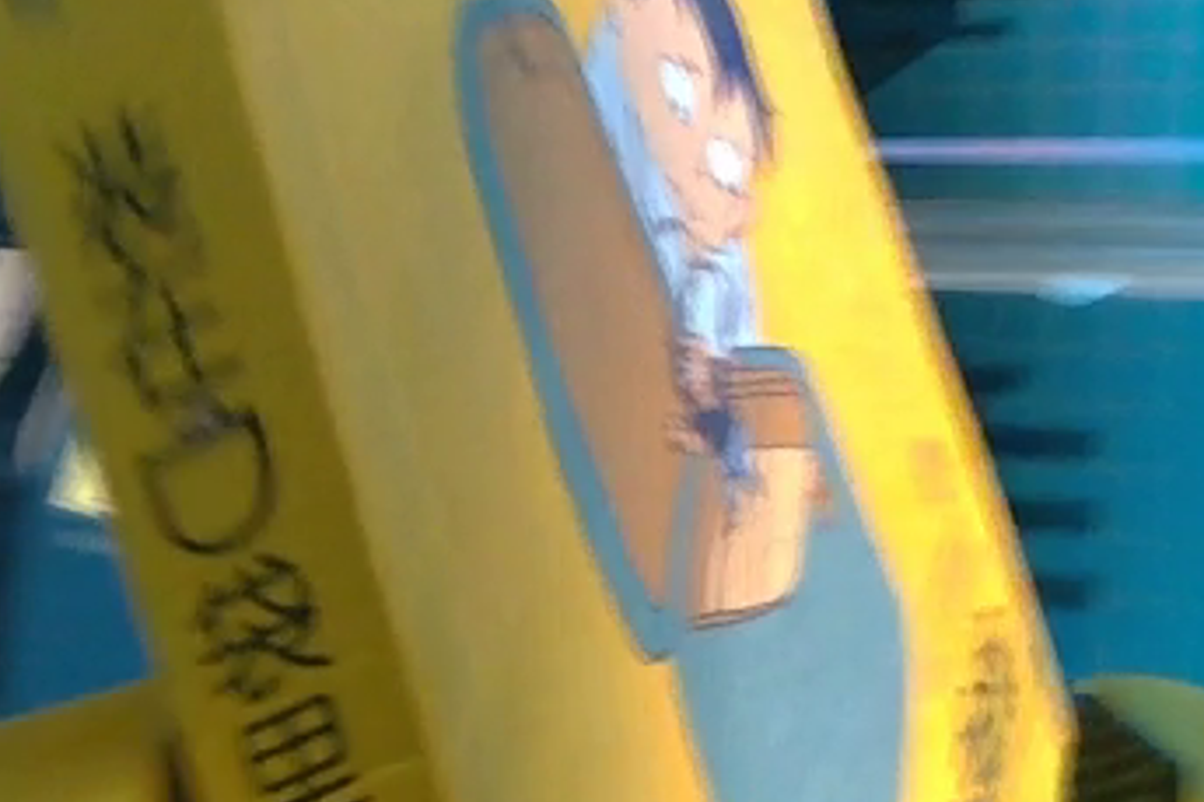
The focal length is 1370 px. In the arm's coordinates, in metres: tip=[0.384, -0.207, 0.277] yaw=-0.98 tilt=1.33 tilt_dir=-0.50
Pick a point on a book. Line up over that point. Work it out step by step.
Book: pixel (575, 281)
Where the gripper would land: (627, 740)
Gap right in the picture ≈ 0.009 m, after correcting for the viewing angle (in raw pixels, the point is left of the landing spot)
Gap up in the picture ≈ 0.031 m
Picture right, in the arm's axes = (cos(yaw), sin(yaw)) = (cos(-0.98), sin(-0.98)) = (0.557, -0.830)
Picture up, in the arm's axes = (-sin(yaw), cos(yaw)) = (0.830, 0.557)
Move = gap right * picture right + gap up * picture up = 0.009 * (0.557, -0.830) + 0.031 * (0.830, 0.557) = (0.031, 0.010) m
Goal = tip + move = (0.384, -0.207) + (0.031, 0.010) = (0.415, -0.197) m
Distance to move = sqrt(0.031^2 + 0.010^2) = 0.033 m
Already lined up (within 0.02 m)? 0.033 >= 0.02, so no
